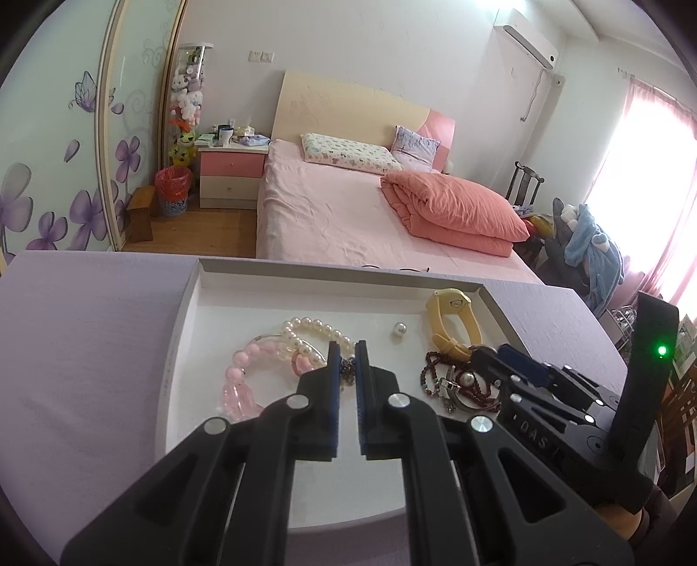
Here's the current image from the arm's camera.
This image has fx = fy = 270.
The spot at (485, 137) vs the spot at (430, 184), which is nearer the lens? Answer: spot at (430, 184)
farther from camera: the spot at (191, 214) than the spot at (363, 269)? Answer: yes
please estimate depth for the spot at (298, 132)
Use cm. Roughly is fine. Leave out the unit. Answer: 168
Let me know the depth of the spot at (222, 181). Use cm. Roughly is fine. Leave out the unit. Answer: 153
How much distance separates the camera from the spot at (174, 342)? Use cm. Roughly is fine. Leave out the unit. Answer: 15
